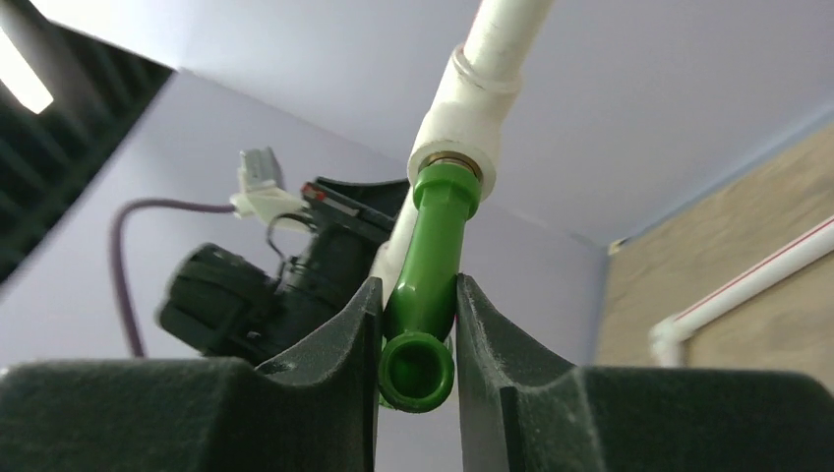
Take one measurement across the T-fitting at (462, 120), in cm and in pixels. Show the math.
True span ~ 3.0 cm
Edge pixels: (428, 112), (501, 131)
Apparent span = sqrt((501 - 428)**2 + (131 - 112)**2) = 75 px
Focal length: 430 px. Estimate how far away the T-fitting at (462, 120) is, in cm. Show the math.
Depth = focal length * true span / apparent span = 430 * 3.0 / 75 = 17.2 cm
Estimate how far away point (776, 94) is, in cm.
48.8
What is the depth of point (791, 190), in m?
0.476
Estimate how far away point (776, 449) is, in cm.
3.1
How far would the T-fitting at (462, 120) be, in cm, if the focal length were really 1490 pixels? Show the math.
Depth = focal length * true span / apparent span = 1490 * 3.0 / 75 = 59.6 cm
